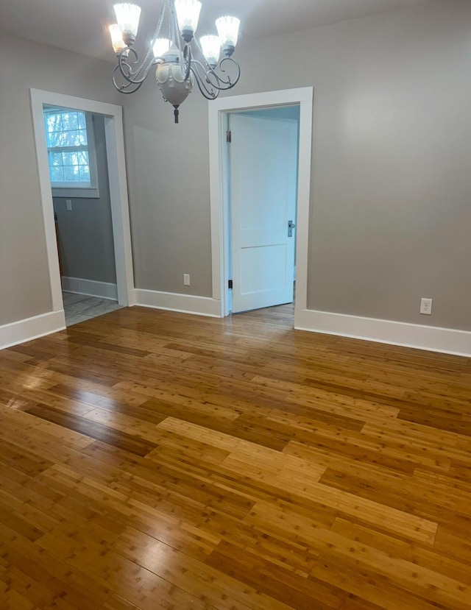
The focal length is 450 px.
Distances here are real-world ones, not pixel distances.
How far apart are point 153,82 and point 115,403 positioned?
325 cm

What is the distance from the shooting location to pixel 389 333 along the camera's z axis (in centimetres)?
385

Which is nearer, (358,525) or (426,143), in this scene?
(358,525)

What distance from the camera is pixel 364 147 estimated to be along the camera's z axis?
3.65 metres

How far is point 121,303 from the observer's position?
5.25 metres

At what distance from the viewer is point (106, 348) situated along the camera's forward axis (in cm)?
386

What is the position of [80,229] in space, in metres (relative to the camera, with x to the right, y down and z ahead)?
(-1.89, -0.93, 5.53)

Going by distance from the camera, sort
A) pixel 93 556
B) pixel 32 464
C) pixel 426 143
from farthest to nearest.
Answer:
pixel 426 143, pixel 32 464, pixel 93 556

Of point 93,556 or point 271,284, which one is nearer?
point 93,556

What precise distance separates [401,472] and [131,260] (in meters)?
3.78

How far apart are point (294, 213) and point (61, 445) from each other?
3565 mm

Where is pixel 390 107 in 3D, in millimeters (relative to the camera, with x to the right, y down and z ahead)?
(1193, -1525, 3484)

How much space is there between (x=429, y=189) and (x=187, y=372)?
7.56 ft

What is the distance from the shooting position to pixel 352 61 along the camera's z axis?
140 inches

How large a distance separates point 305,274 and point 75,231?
3.06 metres

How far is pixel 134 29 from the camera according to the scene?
2248mm

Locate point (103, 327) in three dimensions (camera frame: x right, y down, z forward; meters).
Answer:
(-1.29, 0.22, 4.43)

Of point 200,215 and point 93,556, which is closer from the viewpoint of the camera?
point 93,556

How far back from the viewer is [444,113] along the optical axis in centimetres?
330

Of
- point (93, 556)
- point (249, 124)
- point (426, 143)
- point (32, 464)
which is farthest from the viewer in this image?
point (249, 124)

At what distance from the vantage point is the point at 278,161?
477cm

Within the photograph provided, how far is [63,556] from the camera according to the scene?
1693 millimetres

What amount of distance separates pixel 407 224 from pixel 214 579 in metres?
2.95
